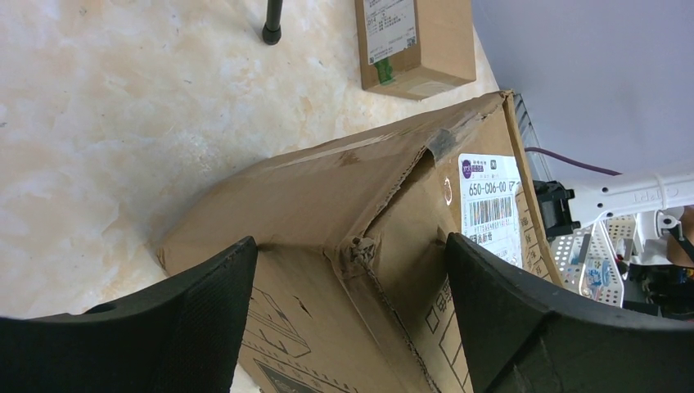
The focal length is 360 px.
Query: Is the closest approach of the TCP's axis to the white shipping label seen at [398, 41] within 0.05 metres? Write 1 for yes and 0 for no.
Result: 0
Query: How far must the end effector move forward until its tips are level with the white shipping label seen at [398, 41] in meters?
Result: 0.314 metres.
